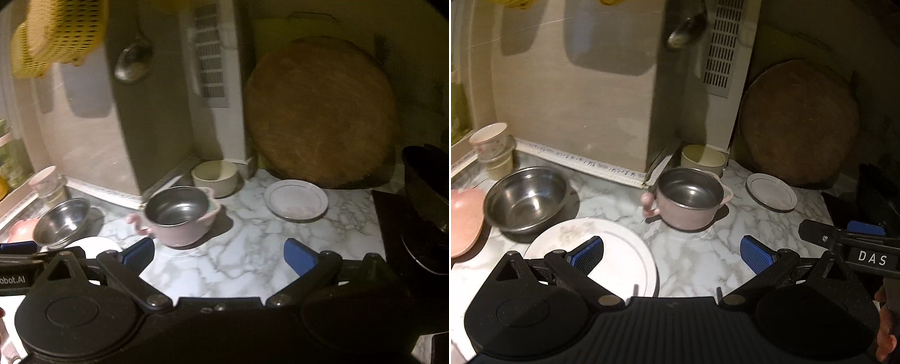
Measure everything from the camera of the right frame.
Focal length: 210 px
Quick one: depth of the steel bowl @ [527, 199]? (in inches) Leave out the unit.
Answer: 15.2
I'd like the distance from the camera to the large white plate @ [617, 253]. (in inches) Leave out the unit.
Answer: 12.4
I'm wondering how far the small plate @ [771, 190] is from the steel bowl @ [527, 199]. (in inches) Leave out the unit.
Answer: 24.7
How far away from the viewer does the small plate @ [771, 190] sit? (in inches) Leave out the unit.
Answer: 22.2
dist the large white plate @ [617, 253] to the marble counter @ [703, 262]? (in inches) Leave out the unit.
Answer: 5.7
